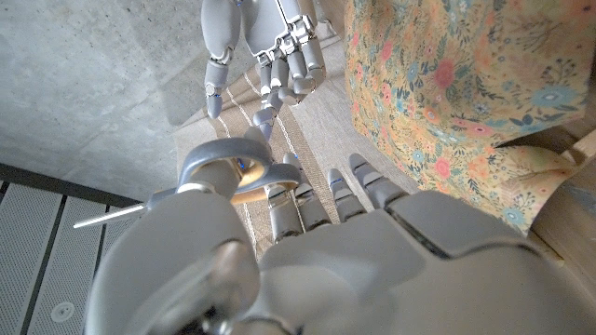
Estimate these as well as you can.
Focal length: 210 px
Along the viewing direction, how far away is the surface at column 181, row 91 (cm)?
about 94.7 cm
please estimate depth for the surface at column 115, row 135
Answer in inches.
about 39.9 in
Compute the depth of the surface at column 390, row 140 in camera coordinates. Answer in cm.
about 33.1 cm
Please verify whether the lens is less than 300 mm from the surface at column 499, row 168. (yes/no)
yes
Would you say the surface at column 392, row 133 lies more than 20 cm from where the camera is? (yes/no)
yes
